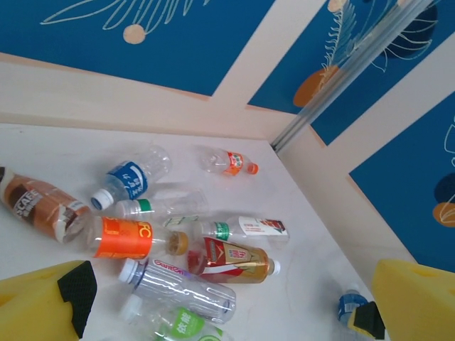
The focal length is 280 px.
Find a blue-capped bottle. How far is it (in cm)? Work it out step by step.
Pixel: (126, 181)
Opposite edges: (93, 204), (167, 154)
Apparent size = √((167 − 93)² + (204 − 154)²) = 89 px
Real size ≈ 15.9 cm
Distance from the camera = focal length × real size ÷ apparent size = 280 × 15.9 ÷ 89 = 50.0 cm
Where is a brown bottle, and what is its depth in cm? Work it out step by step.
Pixel: (33, 200)
Opposite edges: (27, 222), (48, 184)
Apparent size = √((48 − 27)² + (222 − 184)²) = 43 px
Real size ≈ 5.5 cm
Distance from the camera = focal length × real size ÷ apparent size = 280 × 5.5 ÷ 43 = 35.8 cm
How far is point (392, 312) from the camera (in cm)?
8.3
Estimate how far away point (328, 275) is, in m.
0.686
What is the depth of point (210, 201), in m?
0.624
